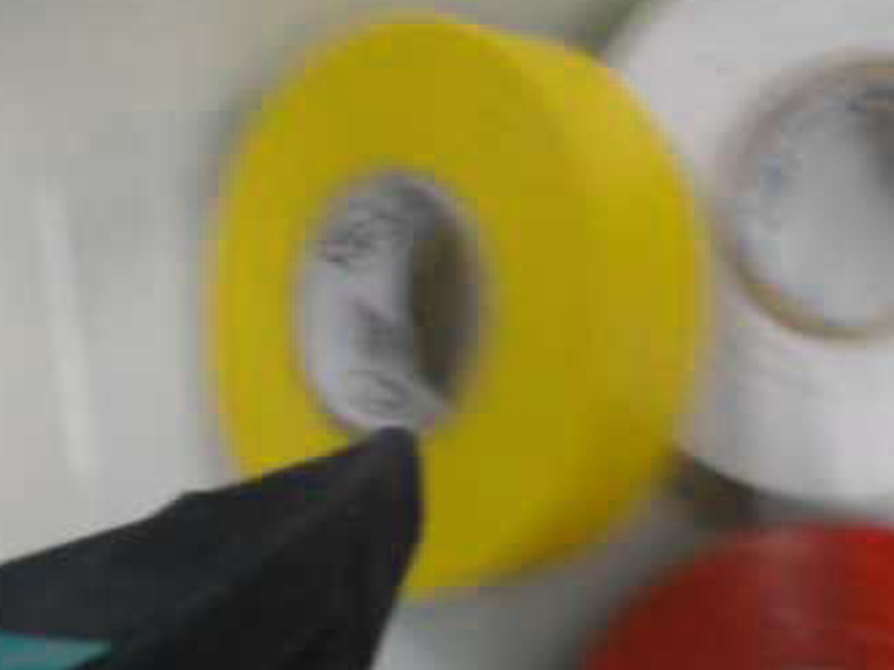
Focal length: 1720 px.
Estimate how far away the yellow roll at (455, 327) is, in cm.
19.5
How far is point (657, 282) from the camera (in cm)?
19.4
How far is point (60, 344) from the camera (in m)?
0.257
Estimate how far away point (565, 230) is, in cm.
18.7
